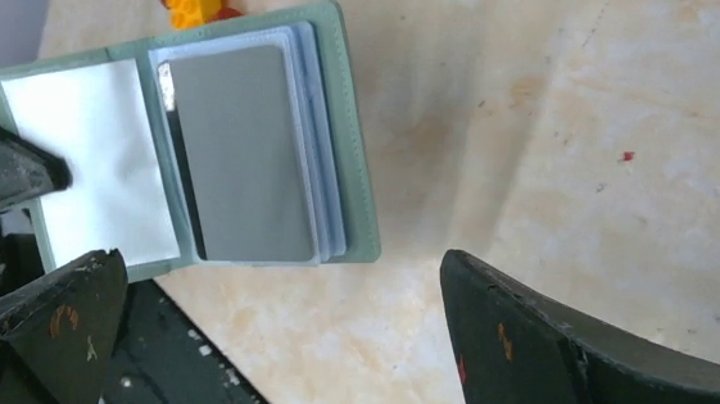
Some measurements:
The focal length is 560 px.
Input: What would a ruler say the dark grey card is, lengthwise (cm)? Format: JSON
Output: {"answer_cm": 8.0}
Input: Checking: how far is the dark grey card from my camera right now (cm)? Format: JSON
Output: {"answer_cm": 20.7}
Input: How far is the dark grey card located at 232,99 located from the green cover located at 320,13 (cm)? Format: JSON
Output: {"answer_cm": 4.4}
